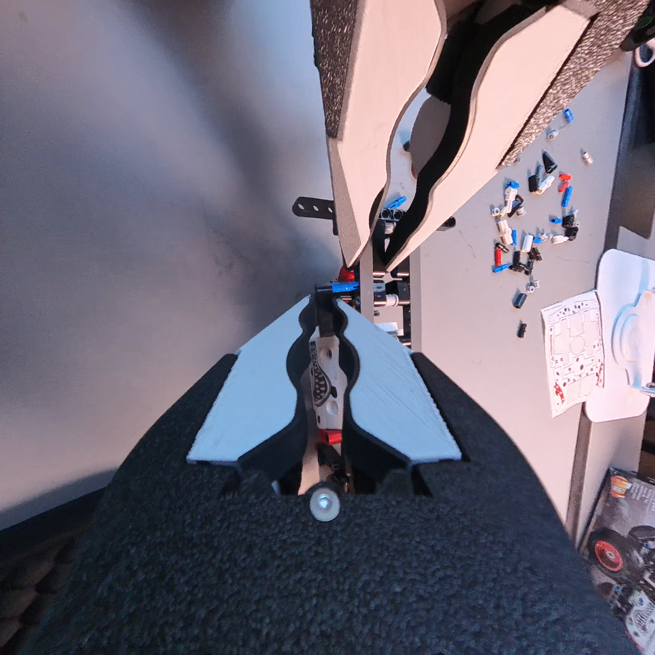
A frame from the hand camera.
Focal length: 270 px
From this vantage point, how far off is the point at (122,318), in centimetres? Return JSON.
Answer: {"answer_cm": 16.4}
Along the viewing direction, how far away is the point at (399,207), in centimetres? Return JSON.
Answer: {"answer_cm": 23.3}
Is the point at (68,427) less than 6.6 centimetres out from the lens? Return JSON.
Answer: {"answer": false}
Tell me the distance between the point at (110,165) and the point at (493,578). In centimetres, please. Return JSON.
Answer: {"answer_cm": 23.1}
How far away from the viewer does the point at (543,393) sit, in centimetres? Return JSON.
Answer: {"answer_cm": 32.4}
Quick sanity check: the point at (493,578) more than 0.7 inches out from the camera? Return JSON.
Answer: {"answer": true}
